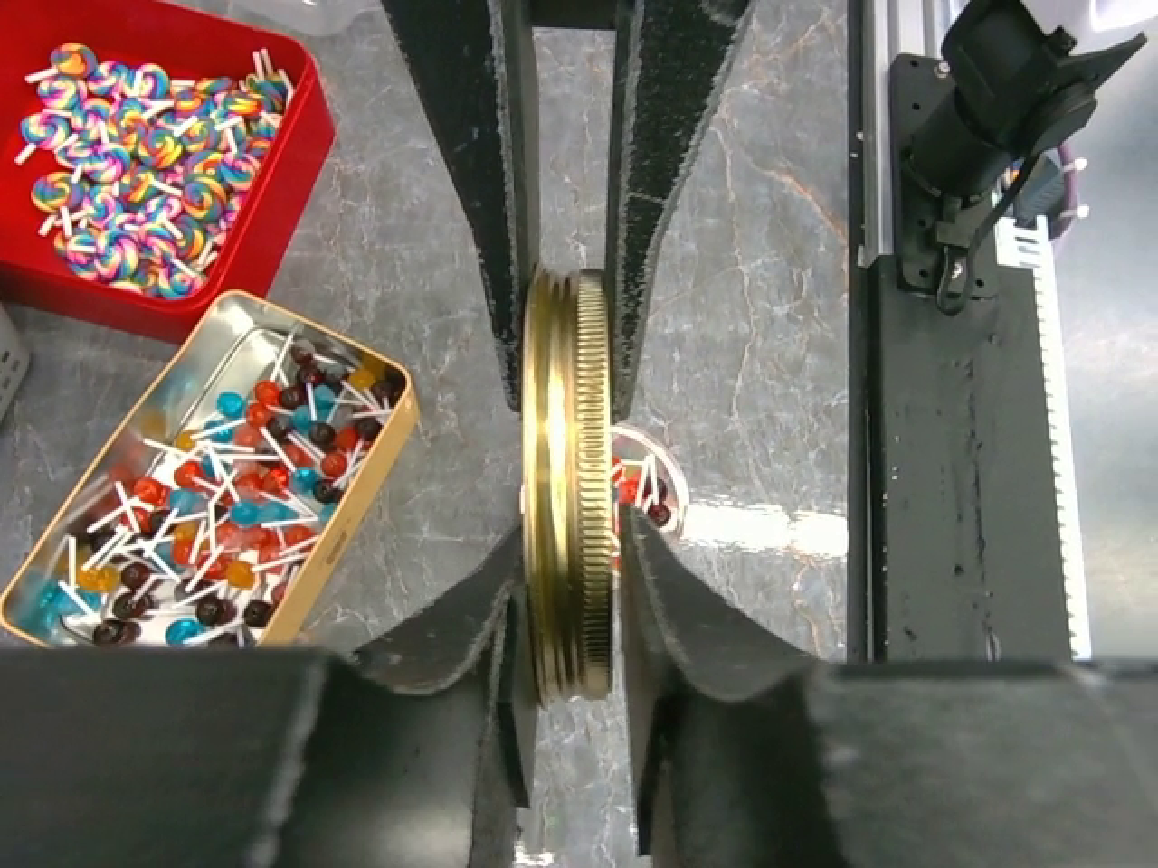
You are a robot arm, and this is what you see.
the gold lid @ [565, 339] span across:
0.5 inches.
